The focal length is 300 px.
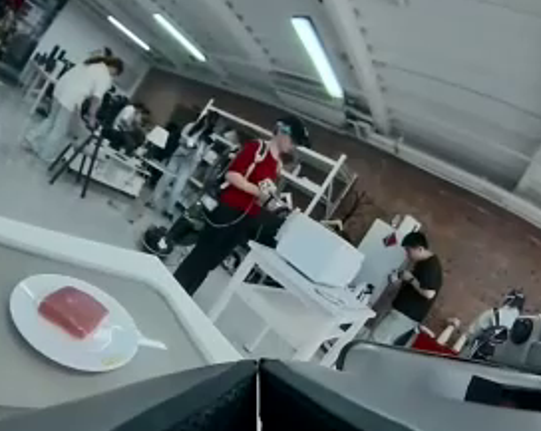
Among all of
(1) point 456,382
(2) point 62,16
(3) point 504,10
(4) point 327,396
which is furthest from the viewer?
(2) point 62,16

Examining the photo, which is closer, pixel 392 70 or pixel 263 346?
pixel 263 346

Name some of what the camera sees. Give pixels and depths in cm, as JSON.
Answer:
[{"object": "plate", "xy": [34, 330], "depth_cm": 25.5}, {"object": "meat", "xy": [80, 310], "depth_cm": 31.3}]

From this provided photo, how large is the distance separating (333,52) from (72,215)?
335.1 centimetres

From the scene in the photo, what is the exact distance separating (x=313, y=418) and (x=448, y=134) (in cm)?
416.8

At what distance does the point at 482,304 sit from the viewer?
10.135 feet

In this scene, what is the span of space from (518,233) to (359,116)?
8.452ft

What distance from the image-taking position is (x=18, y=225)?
393mm

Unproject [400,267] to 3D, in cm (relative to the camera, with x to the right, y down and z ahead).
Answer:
(140.1, 56.0, 308.9)

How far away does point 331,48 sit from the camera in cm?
334.0

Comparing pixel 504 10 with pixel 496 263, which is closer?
pixel 504 10

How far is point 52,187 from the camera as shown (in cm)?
244.6

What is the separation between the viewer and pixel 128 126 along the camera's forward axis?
186.72 inches

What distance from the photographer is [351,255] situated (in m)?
1.564

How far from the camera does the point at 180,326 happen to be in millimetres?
460

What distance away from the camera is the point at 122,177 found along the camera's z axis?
3.563 m

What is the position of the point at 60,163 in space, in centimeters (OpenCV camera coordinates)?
(-229.9, -56.1, 285.7)

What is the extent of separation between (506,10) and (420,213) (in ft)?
8.531
